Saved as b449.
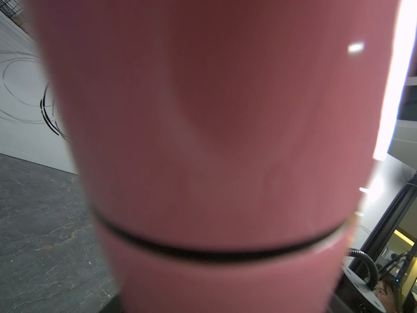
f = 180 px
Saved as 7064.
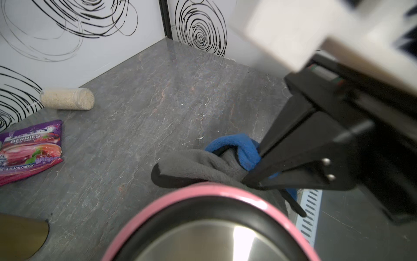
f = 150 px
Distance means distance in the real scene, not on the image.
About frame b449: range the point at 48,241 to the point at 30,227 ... 5 centimeters
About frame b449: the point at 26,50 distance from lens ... 49 centimeters
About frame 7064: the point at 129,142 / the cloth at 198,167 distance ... 36 centimeters
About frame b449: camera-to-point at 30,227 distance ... 42 centimeters
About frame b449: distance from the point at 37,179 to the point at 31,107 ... 20 centimeters
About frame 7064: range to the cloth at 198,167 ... 13 centimeters
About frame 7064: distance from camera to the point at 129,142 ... 42 centimeters
